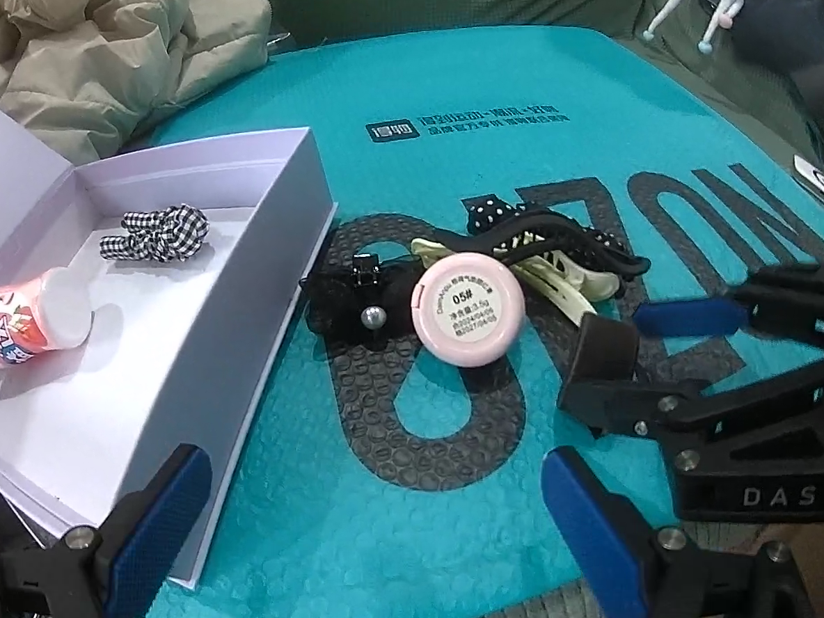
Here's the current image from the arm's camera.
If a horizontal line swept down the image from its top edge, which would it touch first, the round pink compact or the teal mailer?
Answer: the teal mailer
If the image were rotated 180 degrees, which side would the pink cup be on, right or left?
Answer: right
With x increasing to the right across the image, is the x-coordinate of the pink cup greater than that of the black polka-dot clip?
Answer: no
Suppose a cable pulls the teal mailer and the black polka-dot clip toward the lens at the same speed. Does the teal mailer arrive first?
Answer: no
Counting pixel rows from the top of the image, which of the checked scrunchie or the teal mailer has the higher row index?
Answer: the checked scrunchie
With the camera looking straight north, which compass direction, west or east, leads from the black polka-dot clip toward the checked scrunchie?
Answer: west
